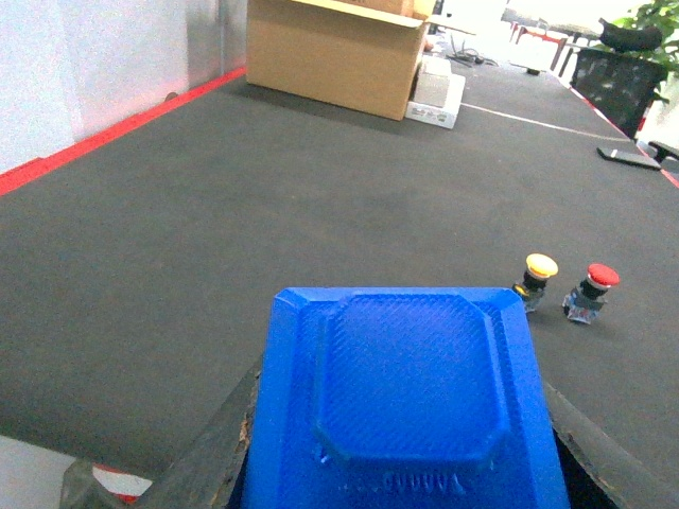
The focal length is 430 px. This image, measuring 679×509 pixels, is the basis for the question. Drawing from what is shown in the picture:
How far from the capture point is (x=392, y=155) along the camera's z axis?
96.7 cm

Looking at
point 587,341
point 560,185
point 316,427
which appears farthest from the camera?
point 560,185

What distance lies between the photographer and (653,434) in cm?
45.1

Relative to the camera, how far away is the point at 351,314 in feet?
0.24

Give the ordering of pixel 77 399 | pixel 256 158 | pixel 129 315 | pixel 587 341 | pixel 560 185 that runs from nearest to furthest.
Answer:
pixel 77 399 < pixel 129 315 < pixel 587 341 < pixel 256 158 < pixel 560 185

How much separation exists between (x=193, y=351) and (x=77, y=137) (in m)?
0.57

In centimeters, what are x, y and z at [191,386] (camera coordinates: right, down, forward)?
(-15.2, 11.6, 41.0)

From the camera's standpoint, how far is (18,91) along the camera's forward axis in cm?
63.1

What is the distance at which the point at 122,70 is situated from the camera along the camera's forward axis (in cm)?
84.9

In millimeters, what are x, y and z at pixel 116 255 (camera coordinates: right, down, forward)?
(-295, -14, 540)

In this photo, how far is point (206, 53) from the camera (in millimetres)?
1145

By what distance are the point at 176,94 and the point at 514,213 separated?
849mm

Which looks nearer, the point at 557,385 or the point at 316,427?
the point at 316,427

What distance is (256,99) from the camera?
1.11 meters

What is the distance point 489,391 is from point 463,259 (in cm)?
61.9

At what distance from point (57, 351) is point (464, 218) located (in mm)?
634

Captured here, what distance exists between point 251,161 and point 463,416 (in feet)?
2.67

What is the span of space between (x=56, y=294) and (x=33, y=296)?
2.2cm

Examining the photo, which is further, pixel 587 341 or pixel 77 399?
pixel 587 341

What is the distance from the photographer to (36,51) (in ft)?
2.12

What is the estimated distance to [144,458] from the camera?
35.6 centimetres

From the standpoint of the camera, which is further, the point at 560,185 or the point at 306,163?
the point at 560,185

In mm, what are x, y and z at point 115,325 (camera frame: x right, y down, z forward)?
(-248, 63, 453)
